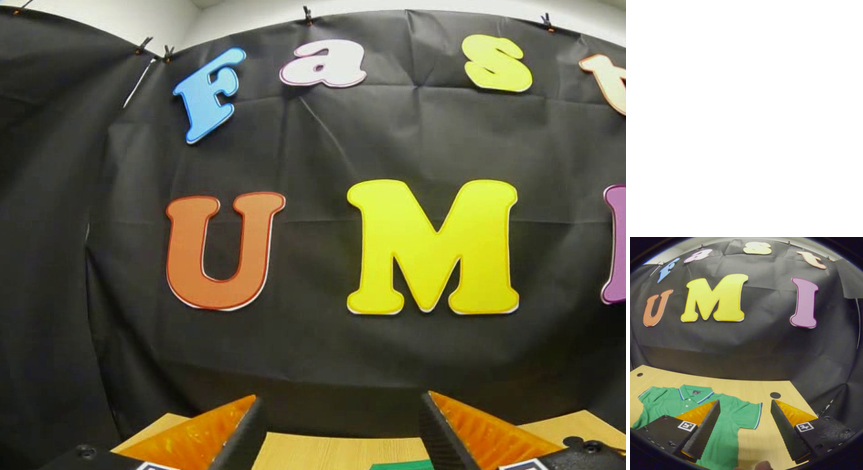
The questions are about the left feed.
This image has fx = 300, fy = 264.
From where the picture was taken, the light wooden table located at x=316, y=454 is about 42.7 centimeters away.
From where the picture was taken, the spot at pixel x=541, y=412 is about 41.2 centimeters away.
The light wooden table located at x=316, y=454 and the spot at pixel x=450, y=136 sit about 80.2 centimeters from each other.
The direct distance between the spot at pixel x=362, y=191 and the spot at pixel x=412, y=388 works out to 46.2 centimeters.
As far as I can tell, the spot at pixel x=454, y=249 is 50.9 centimeters from the camera.
